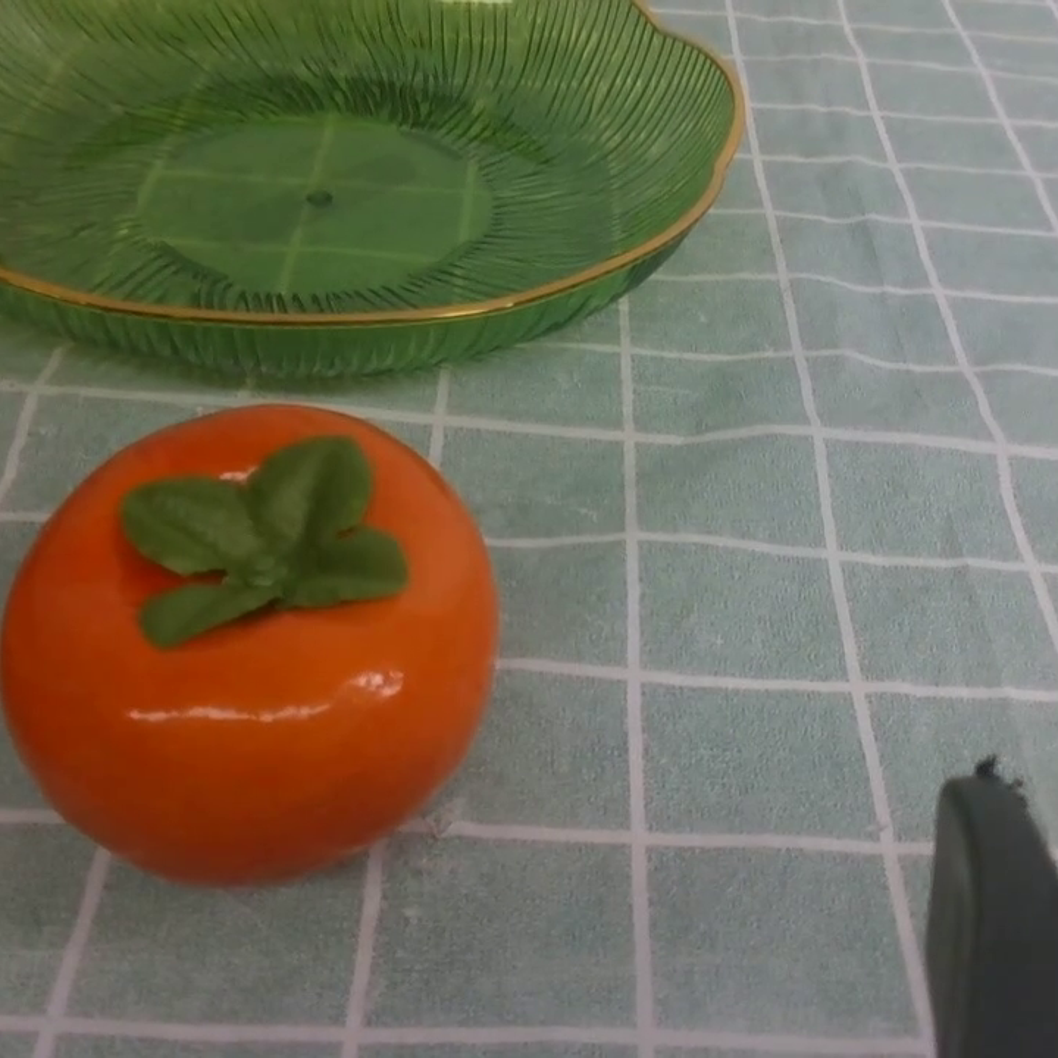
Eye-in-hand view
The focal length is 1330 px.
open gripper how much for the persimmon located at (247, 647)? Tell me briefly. To fit around the persimmon located at (247, 647), the fingers should spread 8.2 cm.
